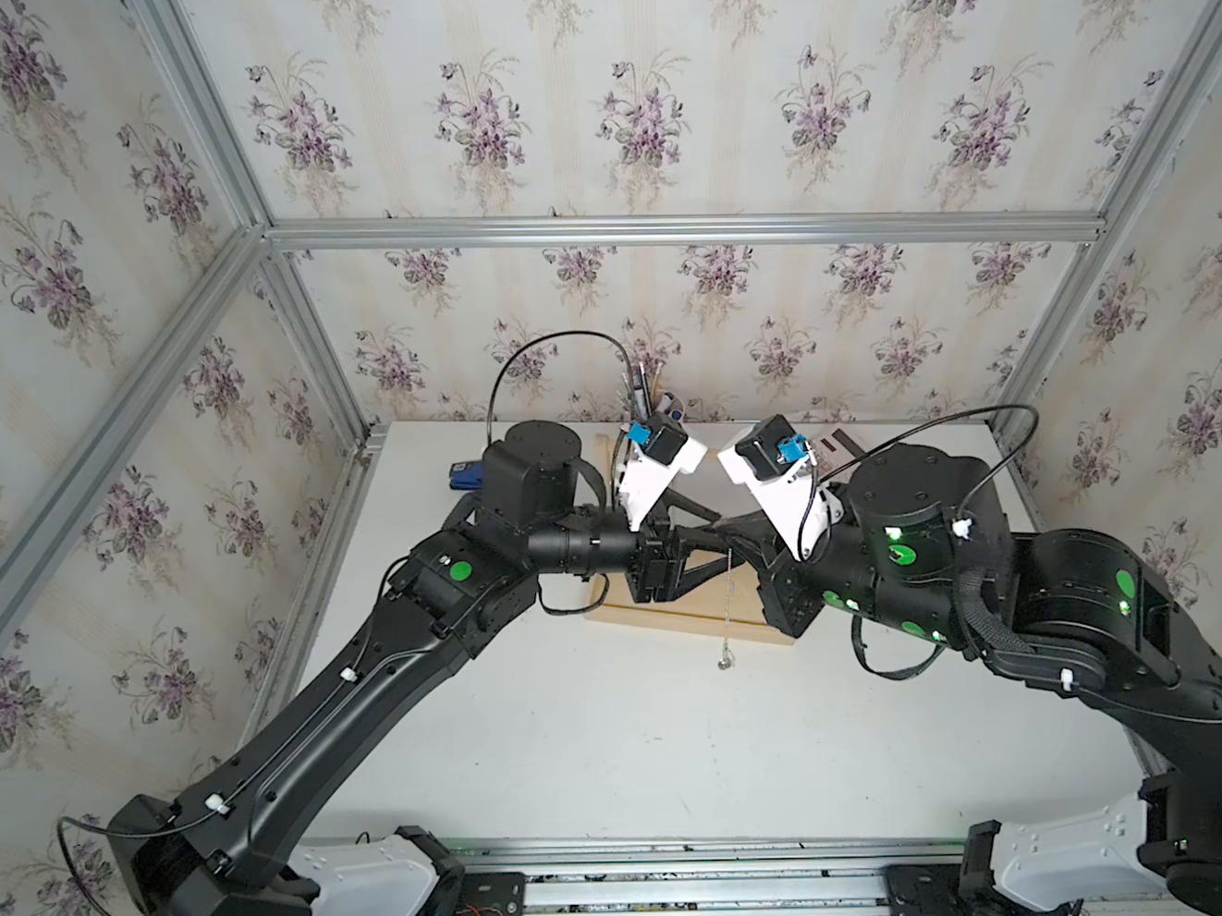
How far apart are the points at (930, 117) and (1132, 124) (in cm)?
26.4
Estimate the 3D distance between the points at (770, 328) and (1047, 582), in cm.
83.8
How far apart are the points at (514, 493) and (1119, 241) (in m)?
0.978
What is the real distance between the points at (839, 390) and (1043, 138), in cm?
47.6
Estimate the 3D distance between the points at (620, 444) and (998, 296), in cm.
84.7
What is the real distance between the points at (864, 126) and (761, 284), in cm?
25.9
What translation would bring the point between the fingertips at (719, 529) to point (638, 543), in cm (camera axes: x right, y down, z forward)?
-6.6, 1.2, 0.5
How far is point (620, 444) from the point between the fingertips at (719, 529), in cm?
10.5
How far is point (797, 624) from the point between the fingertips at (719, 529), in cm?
10.9
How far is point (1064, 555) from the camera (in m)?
0.368
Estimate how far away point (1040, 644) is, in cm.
34.8
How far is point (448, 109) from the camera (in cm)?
86.4
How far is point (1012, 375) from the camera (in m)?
1.193
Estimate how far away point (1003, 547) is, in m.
0.377
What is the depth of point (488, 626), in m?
0.479
